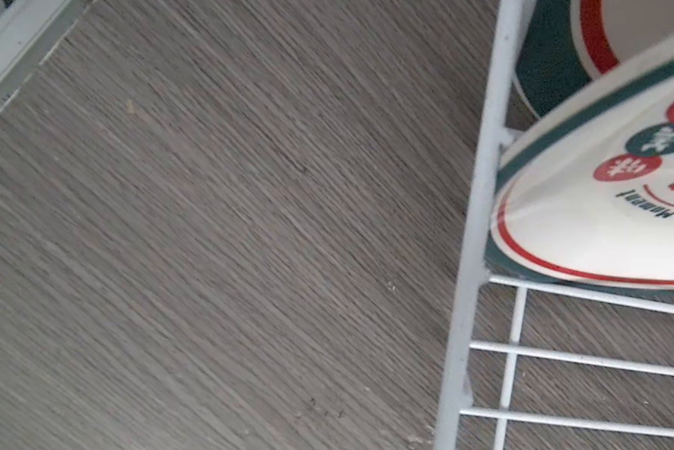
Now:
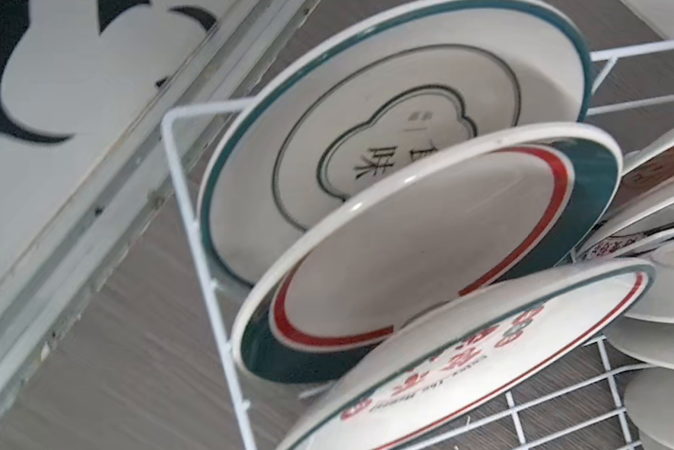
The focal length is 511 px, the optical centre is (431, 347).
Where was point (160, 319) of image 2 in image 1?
[81, 221]
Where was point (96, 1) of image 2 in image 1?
out of view
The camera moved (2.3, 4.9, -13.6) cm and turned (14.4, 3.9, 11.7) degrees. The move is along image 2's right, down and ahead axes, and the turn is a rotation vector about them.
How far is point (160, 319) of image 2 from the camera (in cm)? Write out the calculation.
Match in image 1: (81, 221)
Lens distortion: small, but non-square pixels can throw off triangulation
Estimated depth ≈ 32.1 cm
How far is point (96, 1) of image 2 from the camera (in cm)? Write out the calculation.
Match in image 1: out of view, so can't triangulate
Estimated depth ≈ 28.4 cm
